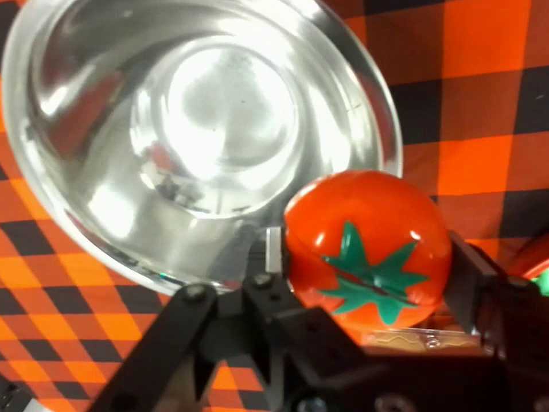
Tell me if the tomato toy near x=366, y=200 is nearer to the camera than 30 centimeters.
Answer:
Yes.
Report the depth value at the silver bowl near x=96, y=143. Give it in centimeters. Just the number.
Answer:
23.4
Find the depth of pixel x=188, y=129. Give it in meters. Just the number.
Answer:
0.267
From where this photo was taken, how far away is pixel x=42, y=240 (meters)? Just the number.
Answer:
0.380
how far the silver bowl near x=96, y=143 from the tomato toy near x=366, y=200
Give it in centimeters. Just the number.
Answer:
16.2
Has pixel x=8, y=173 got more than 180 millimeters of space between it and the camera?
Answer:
Yes.
